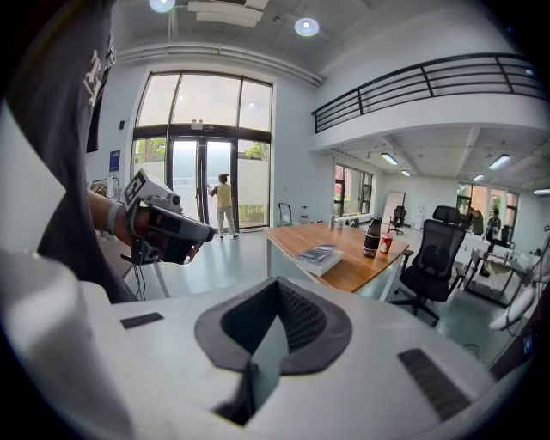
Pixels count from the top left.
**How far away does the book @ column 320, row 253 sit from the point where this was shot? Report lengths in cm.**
Its depth is about 66.4 cm.

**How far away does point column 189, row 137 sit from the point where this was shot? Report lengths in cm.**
Its depth is about 249.5 cm.

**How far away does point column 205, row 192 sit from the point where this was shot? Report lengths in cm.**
Its depth is about 292.4 cm.

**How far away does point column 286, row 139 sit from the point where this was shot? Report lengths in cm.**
Its depth is about 327.2 cm.

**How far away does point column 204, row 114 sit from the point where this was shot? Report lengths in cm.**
Its depth is about 248.8 cm.

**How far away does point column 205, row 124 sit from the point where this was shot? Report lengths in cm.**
Its depth is about 253.1 cm.

